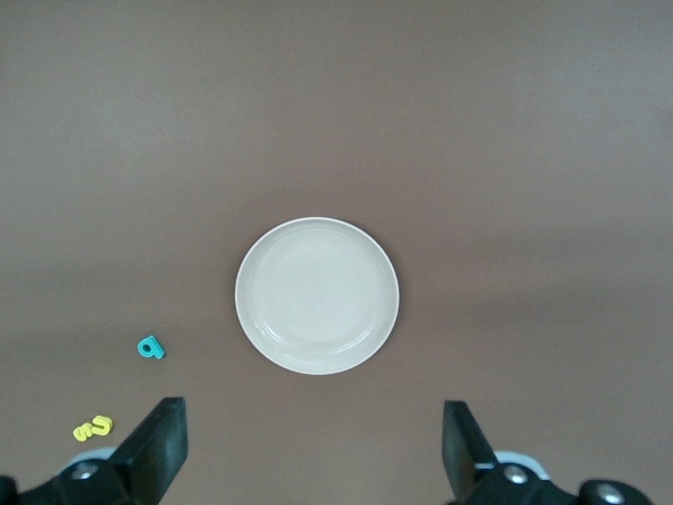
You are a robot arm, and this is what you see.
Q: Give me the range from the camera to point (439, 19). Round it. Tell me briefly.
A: The camera sees point (439, 19) at a depth of 48 centimetres.
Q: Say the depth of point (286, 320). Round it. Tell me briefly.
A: From where the picture was taken, point (286, 320) is about 56 centimetres away.
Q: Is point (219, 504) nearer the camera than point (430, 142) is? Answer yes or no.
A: no
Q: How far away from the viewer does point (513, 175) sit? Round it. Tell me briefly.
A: Point (513, 175) lies at roughly 51 centimetres from the camera.
